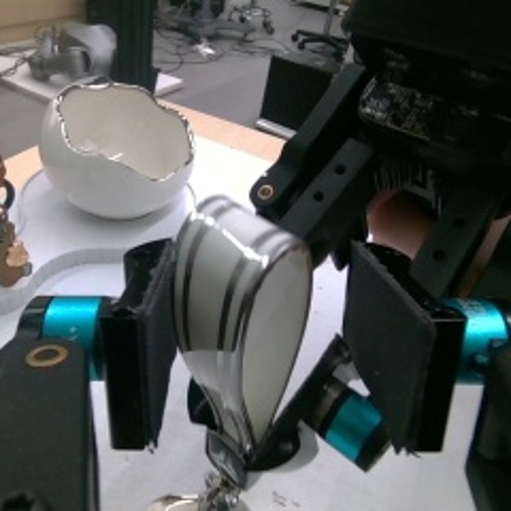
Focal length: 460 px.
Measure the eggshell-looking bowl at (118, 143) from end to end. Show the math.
Physical size ~ 13.3 cm
Edges: (39, 151), (192, 151)
Size in pixels = 192 - 39 = 153 px
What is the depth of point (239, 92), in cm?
256.6
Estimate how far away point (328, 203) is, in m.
0.134
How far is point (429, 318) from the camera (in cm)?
7.0
